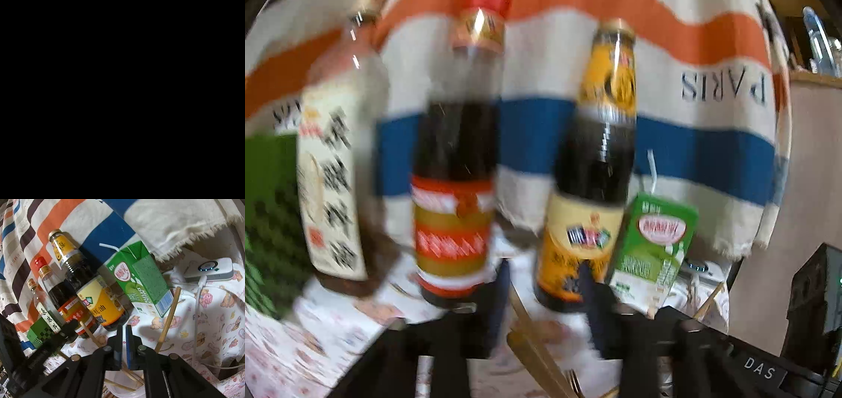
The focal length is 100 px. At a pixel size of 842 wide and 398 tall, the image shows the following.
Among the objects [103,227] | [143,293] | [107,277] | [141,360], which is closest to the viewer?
[141,360]

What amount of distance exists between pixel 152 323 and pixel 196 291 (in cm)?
8.2

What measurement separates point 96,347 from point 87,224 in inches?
10.05

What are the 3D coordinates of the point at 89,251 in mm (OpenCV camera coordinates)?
(-67, -96, 186)

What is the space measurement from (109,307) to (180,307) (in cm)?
11.4

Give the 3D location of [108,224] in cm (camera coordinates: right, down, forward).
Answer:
(-2.7, -13.7, 15.2)

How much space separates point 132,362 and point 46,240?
283 millimetres

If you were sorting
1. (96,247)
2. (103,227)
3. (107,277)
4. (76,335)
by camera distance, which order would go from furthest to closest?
(76,335) > (107,277) > (96,247) > (103,227)

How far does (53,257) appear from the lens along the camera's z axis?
192 mm

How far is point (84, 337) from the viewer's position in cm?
23.8

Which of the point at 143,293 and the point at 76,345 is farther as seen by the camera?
the point at 76,345

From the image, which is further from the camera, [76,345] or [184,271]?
[76,345]

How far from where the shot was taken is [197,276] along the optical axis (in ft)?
0.42

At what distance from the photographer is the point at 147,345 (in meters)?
0.16

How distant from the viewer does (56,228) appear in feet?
0.51

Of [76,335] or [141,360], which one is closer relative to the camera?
[141,360]

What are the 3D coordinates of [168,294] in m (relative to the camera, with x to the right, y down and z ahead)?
(0.068, -0.006, 0.141)

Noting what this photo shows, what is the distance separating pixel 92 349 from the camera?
0.21 meters

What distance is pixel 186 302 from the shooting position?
127 mm

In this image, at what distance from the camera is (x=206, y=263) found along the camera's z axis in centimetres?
13.1

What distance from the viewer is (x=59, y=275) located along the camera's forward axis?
238 millimetres

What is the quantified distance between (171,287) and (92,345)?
7.79 inches

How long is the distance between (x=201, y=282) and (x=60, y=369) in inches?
7.37
